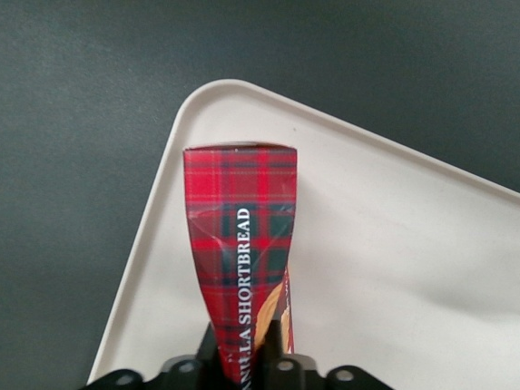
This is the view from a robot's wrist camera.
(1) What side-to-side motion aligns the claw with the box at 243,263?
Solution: right 4 mm
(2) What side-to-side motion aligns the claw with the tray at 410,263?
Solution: right 110 mm
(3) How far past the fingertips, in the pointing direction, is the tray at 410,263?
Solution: 78 mm
